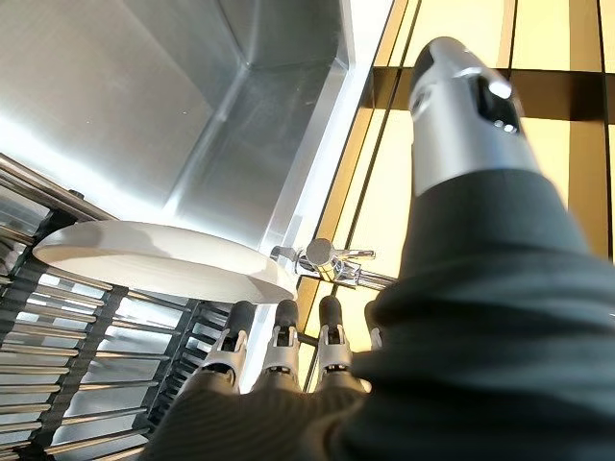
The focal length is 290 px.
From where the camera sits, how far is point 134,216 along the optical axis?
0.450 meters

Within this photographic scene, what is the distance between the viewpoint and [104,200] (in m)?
0.421

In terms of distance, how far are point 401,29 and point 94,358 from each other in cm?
79.0

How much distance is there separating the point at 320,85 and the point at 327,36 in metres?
0.089

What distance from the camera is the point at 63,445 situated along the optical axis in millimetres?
263

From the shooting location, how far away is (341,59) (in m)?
0.519

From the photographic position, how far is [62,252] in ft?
0.575

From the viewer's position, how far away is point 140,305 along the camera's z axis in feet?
1.088

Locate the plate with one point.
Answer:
(155,260)

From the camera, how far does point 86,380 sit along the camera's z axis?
0.291 metres

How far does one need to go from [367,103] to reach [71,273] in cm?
57.5

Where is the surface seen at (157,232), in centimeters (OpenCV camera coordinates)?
(-8.0, -0.1, 15.9)

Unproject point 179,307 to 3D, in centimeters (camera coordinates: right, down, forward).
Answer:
(-15.7, 9.0, 36.5)

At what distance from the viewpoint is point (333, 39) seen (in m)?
0.501
